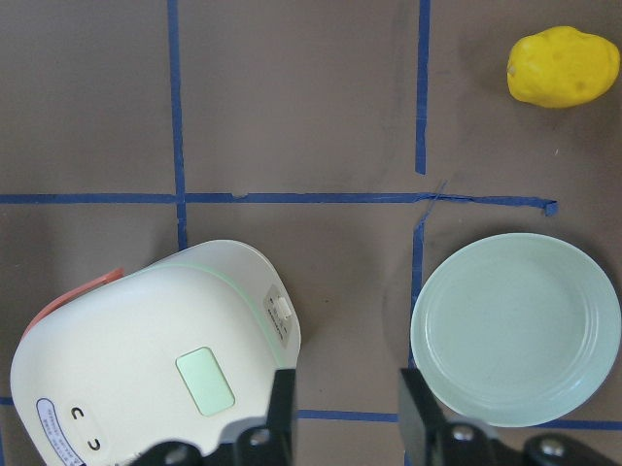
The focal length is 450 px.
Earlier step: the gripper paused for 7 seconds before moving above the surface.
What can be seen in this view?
There is a white rounded appliance with a face on it, a pale round plate, a lumpy yellow object, strips of tape on a brownish surface, and a dark gripper.
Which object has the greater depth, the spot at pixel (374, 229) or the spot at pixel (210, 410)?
spot at pixel (374, 229)
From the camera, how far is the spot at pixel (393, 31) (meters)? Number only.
0.419
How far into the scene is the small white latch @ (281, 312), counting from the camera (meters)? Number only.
0.385
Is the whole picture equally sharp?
No, the surface and objects are fairly sharp, but the gripper at the bottom edge is blurry.
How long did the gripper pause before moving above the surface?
7 seconds
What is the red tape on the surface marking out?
The tape is blue, forming a rough grid.
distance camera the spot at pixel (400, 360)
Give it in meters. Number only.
0.471
